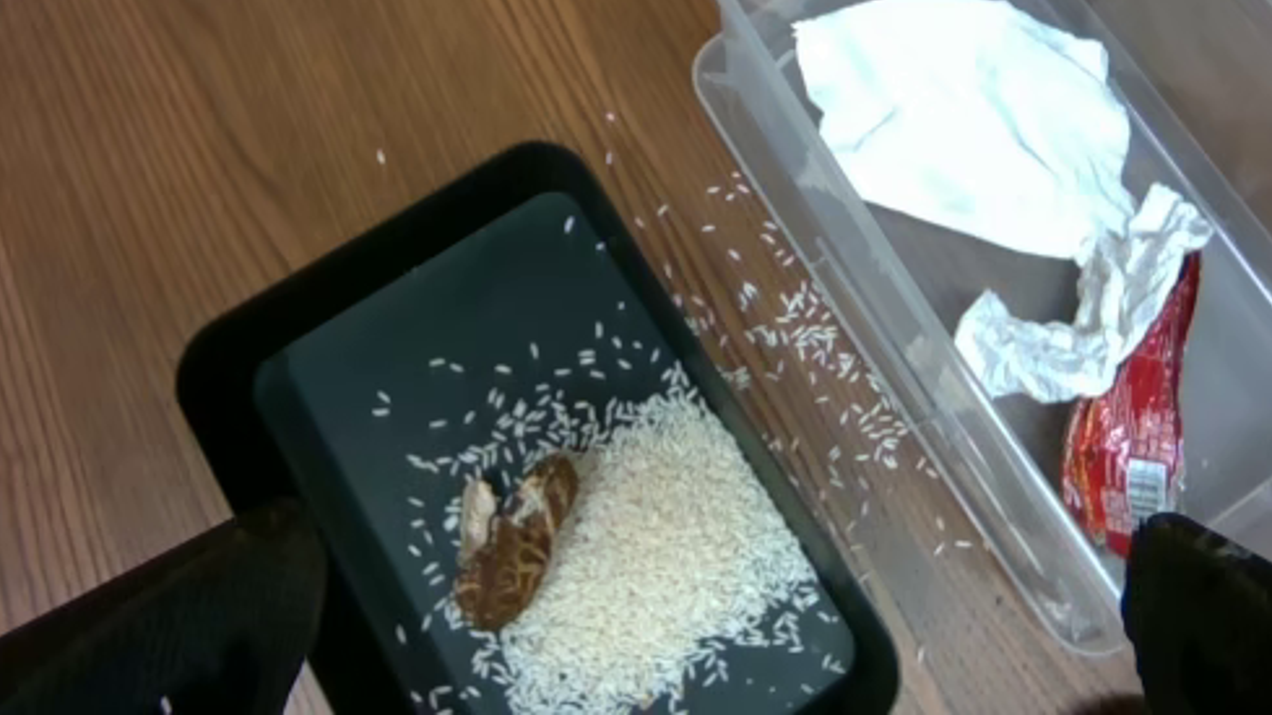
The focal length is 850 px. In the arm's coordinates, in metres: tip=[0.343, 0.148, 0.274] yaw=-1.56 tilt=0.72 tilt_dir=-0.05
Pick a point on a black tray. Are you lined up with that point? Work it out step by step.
Black tray: pixel (404, 302)
Spot straight below the gripper: (689, 495)
Offset right in the image ≈ -0.131 m
Offset up in the image ≈ 0.082 m
Image right, in the arm's axes = (cos(yaw), sin(yaw)) = (cos(-1.56), sin(-1.56)) = (0.011, -1.000)
Image up, in the arm's axes = (-sin(yaw), cos(yaw)) = (1.000, 0.011)
Move = offset right × image right + offset up × image up = -0.131 × (0.011, -1.000) + 0.082 × (1.000, 0.011) = (0.081, 0.132) m
Goal = tip + move = (0.343, 0.148) + (0.081, 0.132) = (0.424, 0.280) m
Distance to move = √(0.081² + 0.132²) = 0.155 m
Lined up (within 0.02 m)? 0.155 ≥ 0.02, so no
